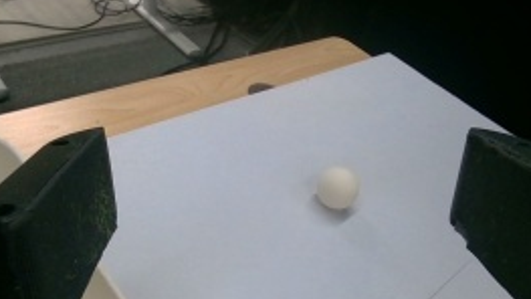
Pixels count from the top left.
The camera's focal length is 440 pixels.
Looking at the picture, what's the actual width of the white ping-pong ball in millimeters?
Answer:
37
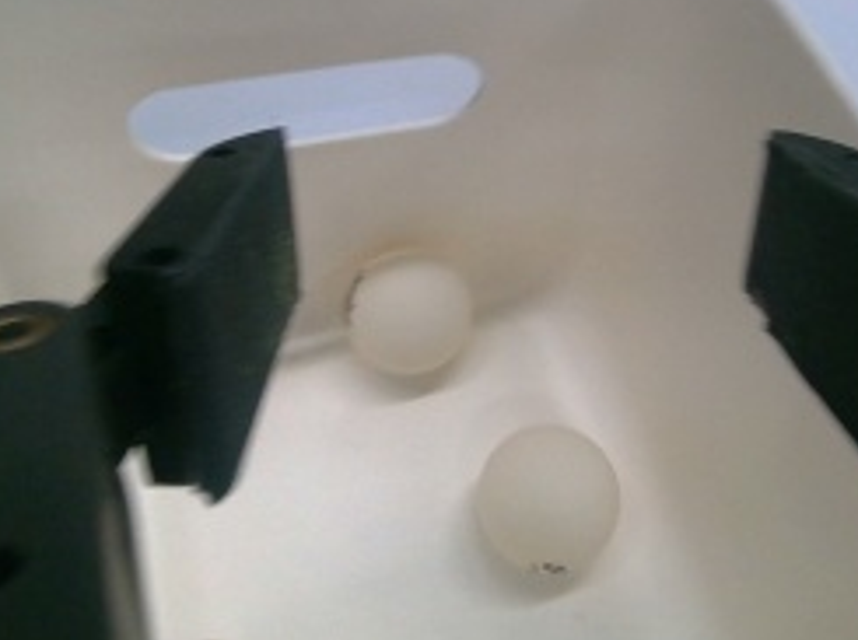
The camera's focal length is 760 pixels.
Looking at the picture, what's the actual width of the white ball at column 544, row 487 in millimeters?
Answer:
41
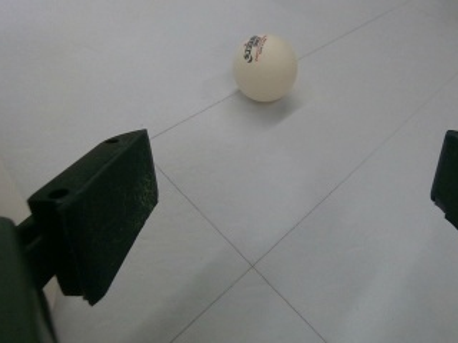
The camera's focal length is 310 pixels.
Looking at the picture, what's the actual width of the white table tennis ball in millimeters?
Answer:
37
